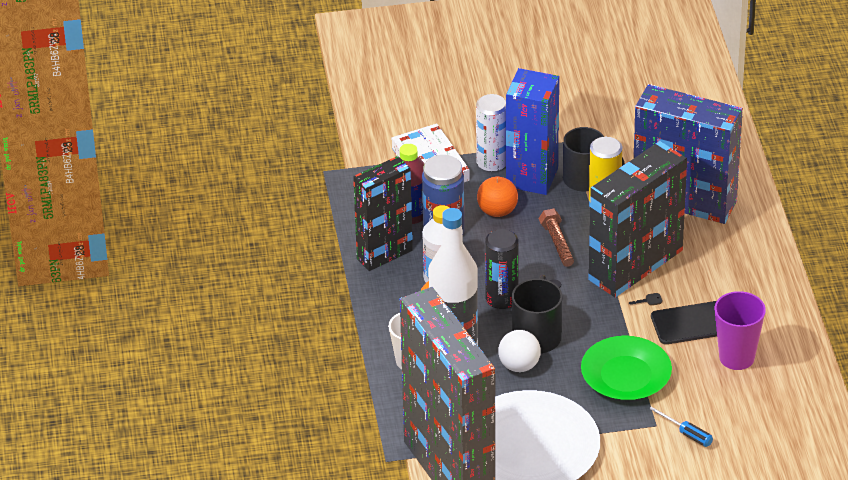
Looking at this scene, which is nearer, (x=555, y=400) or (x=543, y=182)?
(x=555, y=400)

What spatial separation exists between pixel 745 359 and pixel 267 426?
1435mm

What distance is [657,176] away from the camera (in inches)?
208.27

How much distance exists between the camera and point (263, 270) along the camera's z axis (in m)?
6.734

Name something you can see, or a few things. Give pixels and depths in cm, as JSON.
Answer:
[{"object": "jar", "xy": [442, 185], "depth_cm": 539.4}, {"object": "plate", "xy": [543, 437], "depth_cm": 514.6}]

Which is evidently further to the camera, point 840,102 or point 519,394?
point 840,102

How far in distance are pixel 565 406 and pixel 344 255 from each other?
509mm

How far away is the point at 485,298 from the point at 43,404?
138.7 cm

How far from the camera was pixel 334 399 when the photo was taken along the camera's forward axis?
6.460 m

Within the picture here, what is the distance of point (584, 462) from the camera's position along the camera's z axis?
200.52 inches

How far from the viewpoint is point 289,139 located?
7.031m

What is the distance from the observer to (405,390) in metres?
5.059

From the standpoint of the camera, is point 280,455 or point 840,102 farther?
point 840,102

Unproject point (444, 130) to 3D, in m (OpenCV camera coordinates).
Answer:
(0.035, -0.188, 5.694)

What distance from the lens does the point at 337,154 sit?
6993 millimetres

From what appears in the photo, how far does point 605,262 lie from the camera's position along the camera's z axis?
534.9cm

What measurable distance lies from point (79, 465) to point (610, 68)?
133.8 centimetres

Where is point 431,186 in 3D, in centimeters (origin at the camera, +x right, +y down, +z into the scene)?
(1.2, -8.7, 539.8)
